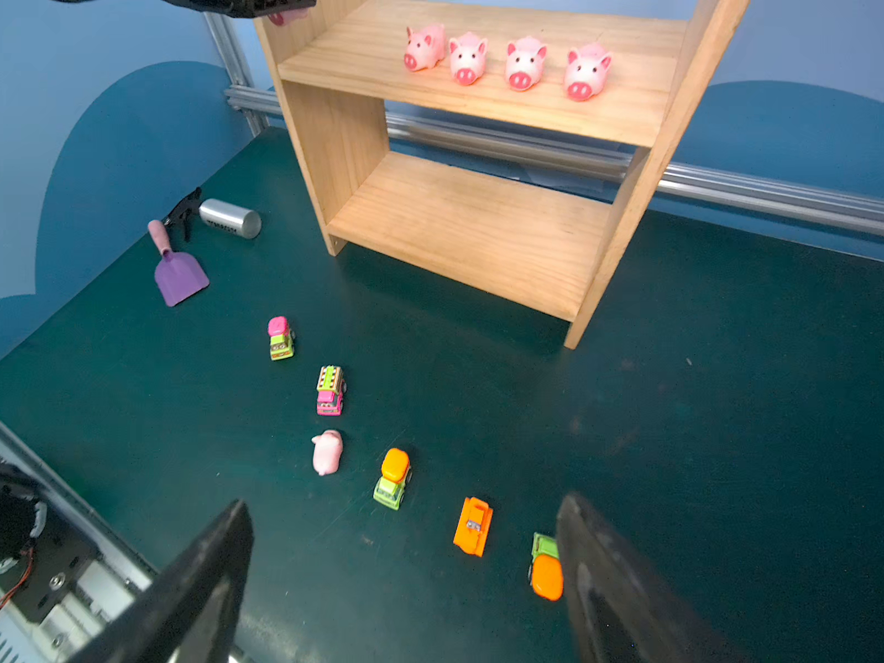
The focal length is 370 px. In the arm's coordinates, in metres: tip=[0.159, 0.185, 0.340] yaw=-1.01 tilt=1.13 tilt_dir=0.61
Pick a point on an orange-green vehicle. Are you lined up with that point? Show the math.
Orange-green vehicle: pixel (545, 565)
Spot straight below the gripper: (431, 588)
Gap right in the picture ≈ 0.102 m
Gap up in the picture ≈ 0.012 m
Picture right, in the arm's axes = (cos(yaw), sin(yaw)) = (cos(-1.01), sin(-1.01)) = (0.532, -0.847)
Picture up, in the arm's axes = (-sin(yaw), cos(yaw)) = (0.847, 0.532)
Move = gap right × picture right + gap up × picture up = 0.102 × (0.532, -0.847) + 0.012 × (0.847, 0.532) = (0.064, -0.080) m
New position = tip + move = (0.159, 0.185) + (0.064, -0.080) = (0.223, 0.105) m
Length of the move = √(0.064² + (-0.080)²) = 0.102 m
Lined up (within 0.02 m)? 0.102 ≥ 0.02, so no
